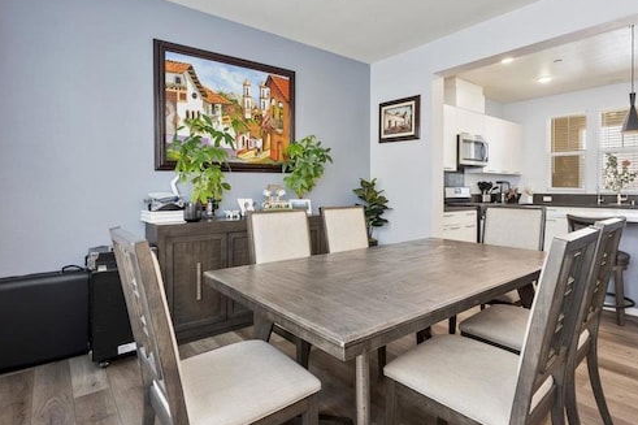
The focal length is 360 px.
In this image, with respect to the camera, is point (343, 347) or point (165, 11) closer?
point (343, 347)

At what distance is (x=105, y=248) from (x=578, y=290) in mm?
2709

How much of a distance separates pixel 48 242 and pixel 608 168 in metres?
6.57

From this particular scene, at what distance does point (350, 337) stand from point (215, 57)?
2.90 m

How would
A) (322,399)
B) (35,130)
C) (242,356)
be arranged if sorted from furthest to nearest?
(35,130) > (322,399) > (242,356)

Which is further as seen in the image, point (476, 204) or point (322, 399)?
point (476, 204)

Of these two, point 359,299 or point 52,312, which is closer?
point 359,299

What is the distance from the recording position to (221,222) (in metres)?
2.83

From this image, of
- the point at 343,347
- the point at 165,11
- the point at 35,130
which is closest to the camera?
the point at 343,347

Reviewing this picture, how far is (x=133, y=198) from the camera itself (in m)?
2.80

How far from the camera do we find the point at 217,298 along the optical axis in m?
2.88

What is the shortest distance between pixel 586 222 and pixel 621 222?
1.91m

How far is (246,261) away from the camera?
2.99 m

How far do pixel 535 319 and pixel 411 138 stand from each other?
313 centimetres

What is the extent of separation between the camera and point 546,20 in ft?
9.04

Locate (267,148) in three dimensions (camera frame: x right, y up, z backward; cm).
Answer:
(-50, 63, -351)

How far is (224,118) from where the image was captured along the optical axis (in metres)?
3.21

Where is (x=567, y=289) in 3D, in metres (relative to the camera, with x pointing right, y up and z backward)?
(0.75, -0.23, -1.08)

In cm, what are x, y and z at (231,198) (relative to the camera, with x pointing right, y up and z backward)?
(-80, 14, -334)

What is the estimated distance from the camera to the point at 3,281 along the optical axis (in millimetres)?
2210

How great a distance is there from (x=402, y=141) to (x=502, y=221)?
5.55 feet

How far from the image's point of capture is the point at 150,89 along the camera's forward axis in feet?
9.26

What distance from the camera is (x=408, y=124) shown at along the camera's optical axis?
3.92 m
